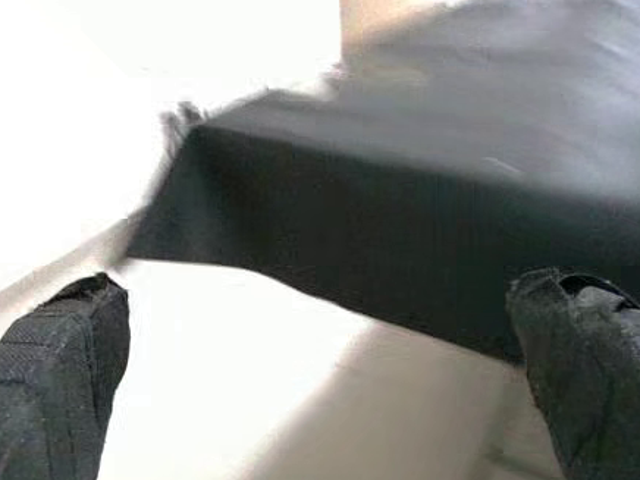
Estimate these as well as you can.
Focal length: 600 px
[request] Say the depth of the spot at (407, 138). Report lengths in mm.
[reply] I'd say 385 millimetres.
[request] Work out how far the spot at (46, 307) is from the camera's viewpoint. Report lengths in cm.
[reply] I'd estimate 8.9 centimetres.
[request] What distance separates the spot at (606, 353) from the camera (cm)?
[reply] Somewhere near 7.9 centimetres.
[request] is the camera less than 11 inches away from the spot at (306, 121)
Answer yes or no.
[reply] No
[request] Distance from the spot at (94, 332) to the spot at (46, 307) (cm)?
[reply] It's about 1.3 centimetres.
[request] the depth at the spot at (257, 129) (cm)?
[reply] About 41.3 centimetres.
